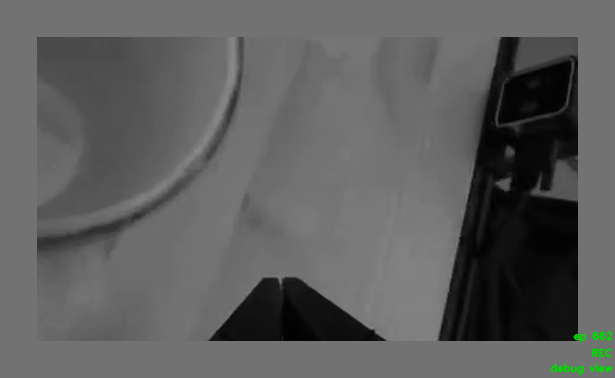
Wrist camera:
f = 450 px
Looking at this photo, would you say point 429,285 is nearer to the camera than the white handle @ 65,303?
no
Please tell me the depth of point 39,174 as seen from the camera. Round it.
6 in, roughly.
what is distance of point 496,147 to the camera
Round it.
I'd say 13 in.
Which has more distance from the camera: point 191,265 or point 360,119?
That would be point 360,119.
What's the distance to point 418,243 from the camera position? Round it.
Roughly 11 in.
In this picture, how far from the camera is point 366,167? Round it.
10 in or so.
